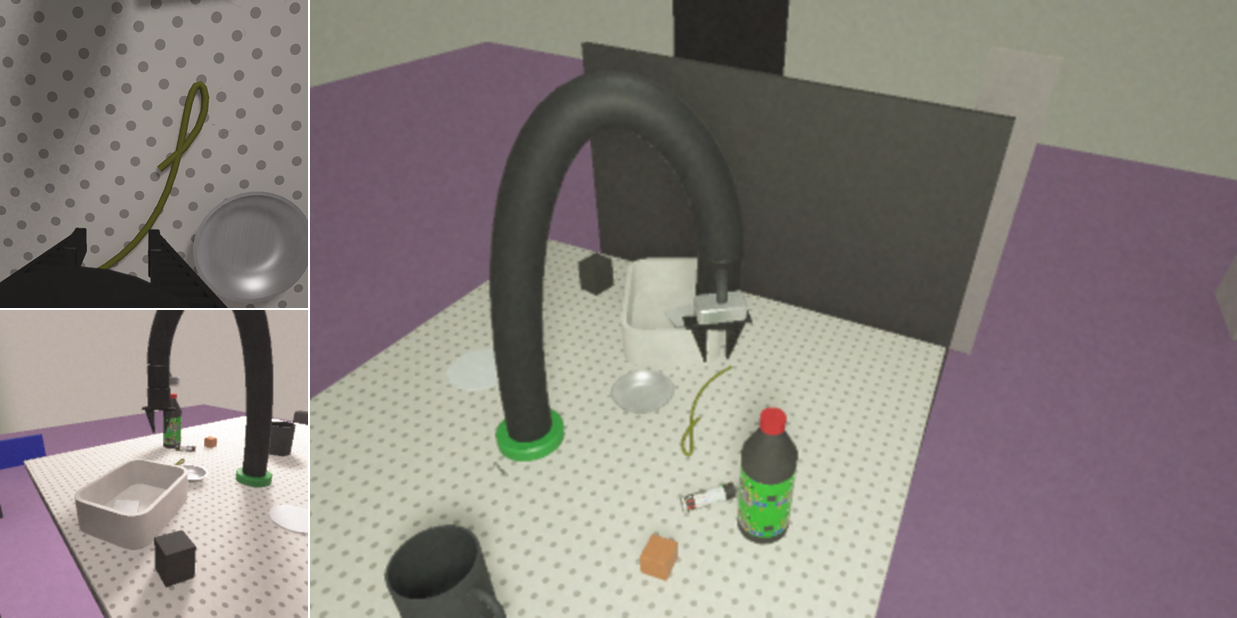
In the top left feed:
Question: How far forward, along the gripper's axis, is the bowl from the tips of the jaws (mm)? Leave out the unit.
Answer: 103

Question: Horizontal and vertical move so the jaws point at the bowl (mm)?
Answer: 104 to the right; 57 down

